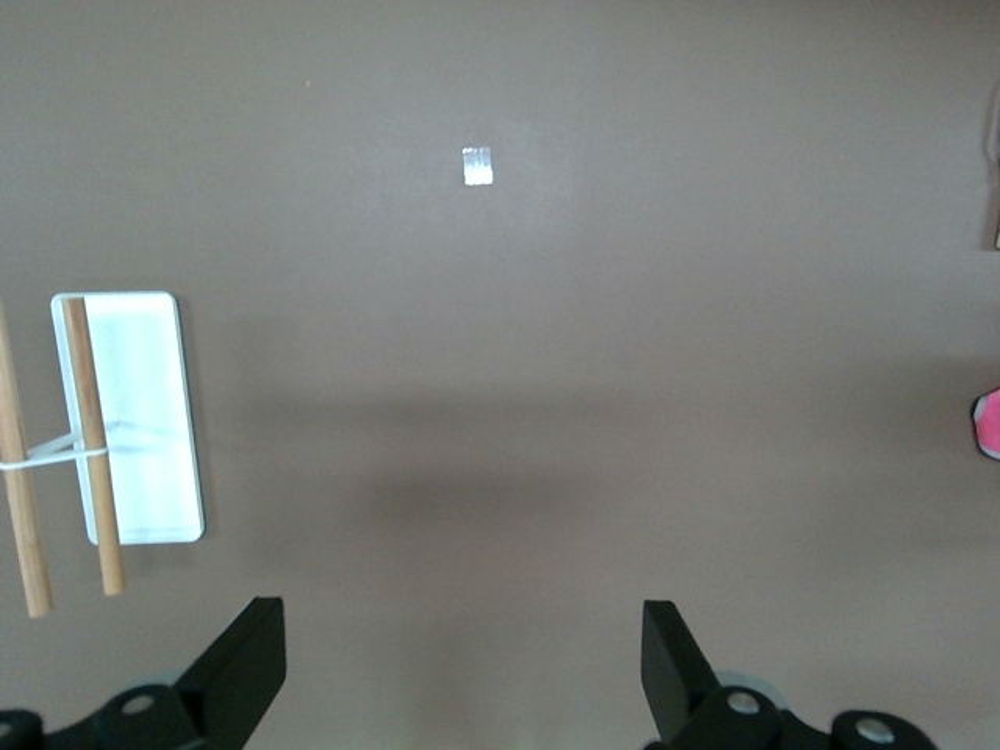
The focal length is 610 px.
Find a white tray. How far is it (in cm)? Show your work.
Position in the image: (133, 324)
Endpoints: (112, 292), (144, 543)
Span in pixels = √((144 - 112)² + (543 - 292)²) = 253 px
True span ≈ 24.3 cm
Distance = focal length · true span / span in pixels = 610 · 24.3 / 253 = 58.6 cm
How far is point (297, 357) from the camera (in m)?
0.57
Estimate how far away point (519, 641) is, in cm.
63.9
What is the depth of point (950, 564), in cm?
65.2
